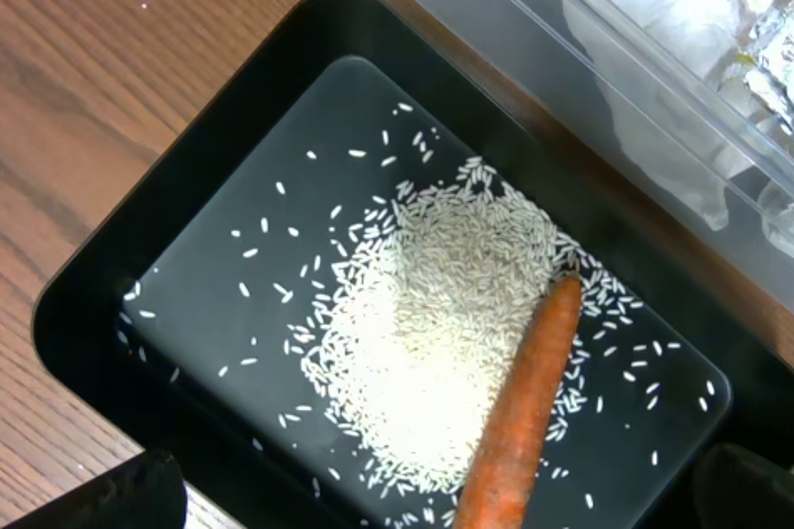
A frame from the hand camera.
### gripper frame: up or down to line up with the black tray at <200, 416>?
Shift down.

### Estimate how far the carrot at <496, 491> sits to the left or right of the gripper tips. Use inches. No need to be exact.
1 inch right, more or less.

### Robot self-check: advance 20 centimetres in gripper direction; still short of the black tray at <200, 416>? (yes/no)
no

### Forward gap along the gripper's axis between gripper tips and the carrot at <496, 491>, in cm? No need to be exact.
That'd be 9 centimetres.

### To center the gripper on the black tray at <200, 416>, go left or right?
Left, judging by the image.

